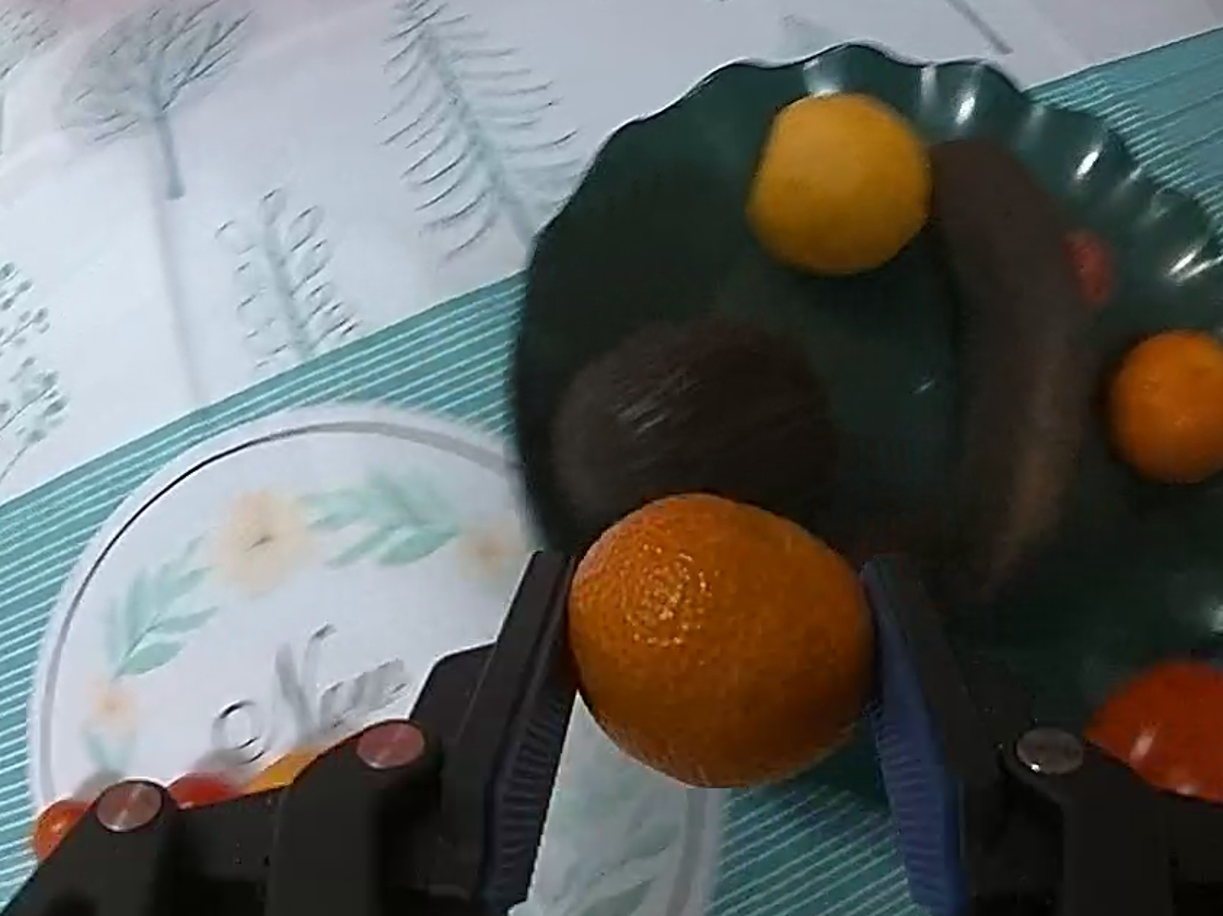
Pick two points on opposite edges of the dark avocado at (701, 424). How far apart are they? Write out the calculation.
Actual size ~ 6.6 cm
Opposite edges: (549, 435), (830, 416)
Apparent size = sqrt((830 - 549)**2 + (435 - 416)**2) = 282 px
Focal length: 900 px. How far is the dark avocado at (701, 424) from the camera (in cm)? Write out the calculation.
Depth = focal length * actual size / apparent size = 900 * 6.6 / 282 = 21.1 cm
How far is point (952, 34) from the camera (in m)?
0.34
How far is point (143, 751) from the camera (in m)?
0.20
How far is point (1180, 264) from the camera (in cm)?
27.2
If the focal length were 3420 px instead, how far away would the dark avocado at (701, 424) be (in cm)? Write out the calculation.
Depth = focal length * actual size / apparent size = 3420 * 6.6 / 282 = 80.0 cm
